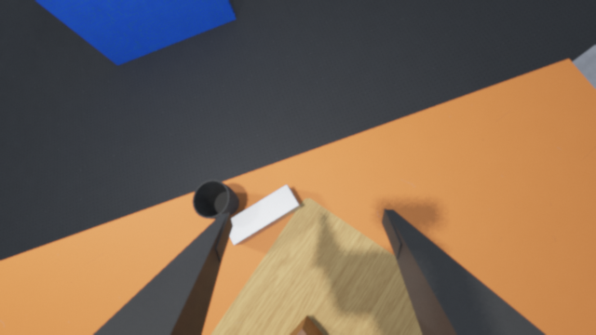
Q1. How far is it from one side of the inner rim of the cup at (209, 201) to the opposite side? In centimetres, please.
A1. 5

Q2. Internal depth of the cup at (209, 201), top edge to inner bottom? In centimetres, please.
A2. 5

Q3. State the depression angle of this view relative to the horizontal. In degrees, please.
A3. 72

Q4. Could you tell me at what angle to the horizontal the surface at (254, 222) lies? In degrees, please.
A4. 0

